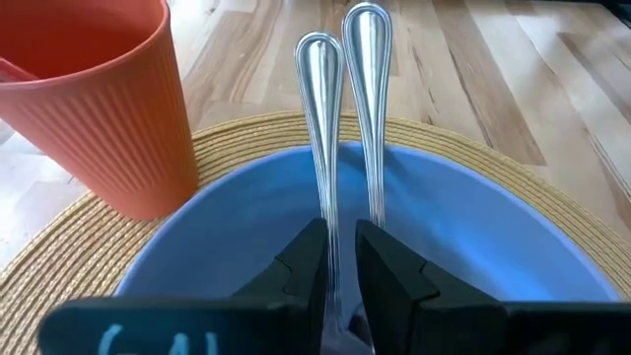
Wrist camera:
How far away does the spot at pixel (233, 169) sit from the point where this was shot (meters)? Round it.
~0.23 m
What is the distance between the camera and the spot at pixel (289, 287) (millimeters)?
~61 mm
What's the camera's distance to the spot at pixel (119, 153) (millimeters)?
~144 mm
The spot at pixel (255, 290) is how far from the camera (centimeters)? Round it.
~6 cm
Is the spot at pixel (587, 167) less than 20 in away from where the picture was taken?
yes
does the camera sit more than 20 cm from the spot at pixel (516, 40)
yes
